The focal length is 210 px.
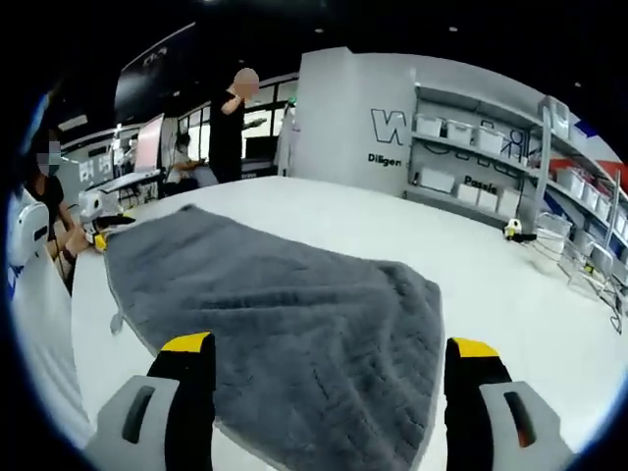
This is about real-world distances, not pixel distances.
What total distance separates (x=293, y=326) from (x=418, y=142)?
261.1 centimetres

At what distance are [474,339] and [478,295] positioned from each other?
0.117 metres

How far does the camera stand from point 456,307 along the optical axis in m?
0.260

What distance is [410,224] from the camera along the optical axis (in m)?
0.597

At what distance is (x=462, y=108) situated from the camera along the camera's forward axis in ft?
5.314

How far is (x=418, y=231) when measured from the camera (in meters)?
0.548

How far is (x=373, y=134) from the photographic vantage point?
2.351 metres

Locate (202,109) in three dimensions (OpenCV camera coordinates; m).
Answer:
(-3.534, -3.973, 4.259)

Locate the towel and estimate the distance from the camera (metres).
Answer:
(285, 334), 0.198 metres

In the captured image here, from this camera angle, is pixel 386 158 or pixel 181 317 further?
pixel 386 158

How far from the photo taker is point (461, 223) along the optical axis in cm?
71.6

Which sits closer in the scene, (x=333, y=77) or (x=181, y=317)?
(x=181, y=317)

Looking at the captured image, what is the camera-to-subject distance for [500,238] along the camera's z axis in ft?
1.999

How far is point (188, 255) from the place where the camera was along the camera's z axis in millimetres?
310

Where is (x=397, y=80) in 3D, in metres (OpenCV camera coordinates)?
(0.930, -2.115, 1.905)

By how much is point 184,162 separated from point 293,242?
2856mm

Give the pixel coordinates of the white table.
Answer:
[510, 294]

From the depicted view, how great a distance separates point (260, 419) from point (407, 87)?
117.33 inches

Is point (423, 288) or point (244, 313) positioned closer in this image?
point (244, 313)
